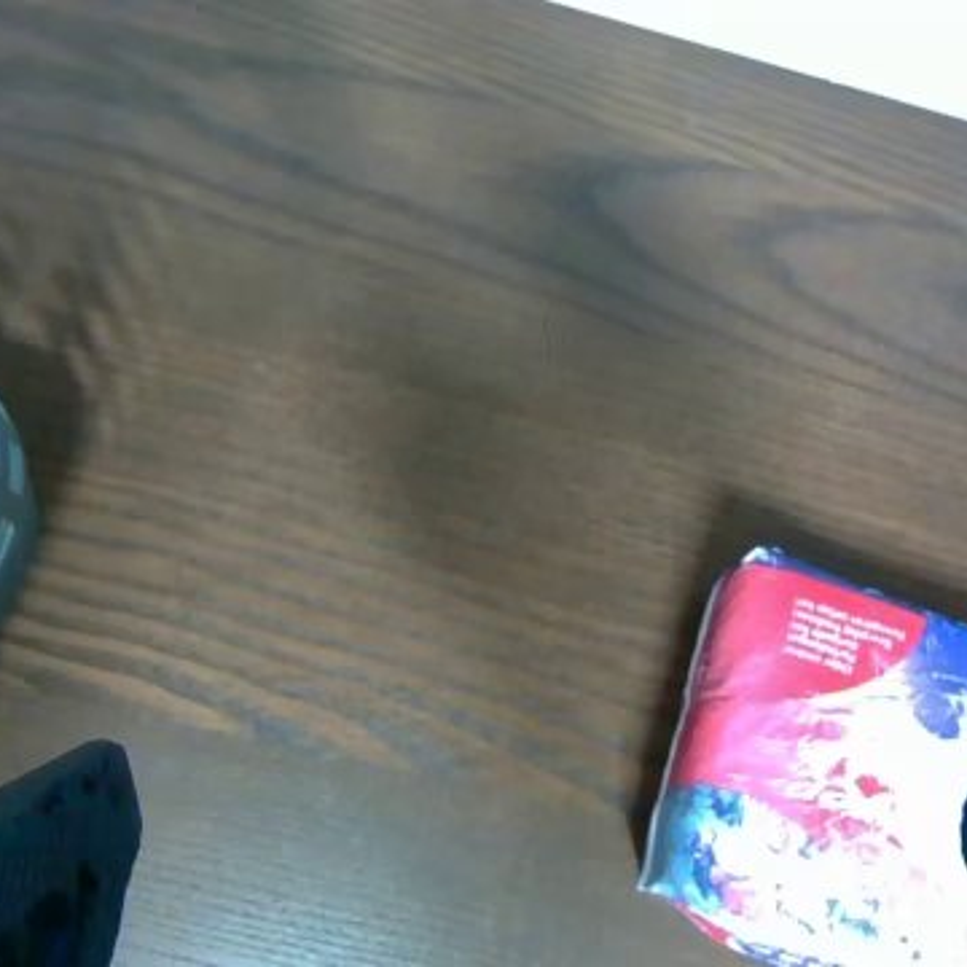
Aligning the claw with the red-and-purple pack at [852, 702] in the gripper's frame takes 10 cm to the right and 11 cm down.
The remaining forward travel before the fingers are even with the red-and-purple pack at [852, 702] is 15 cm.
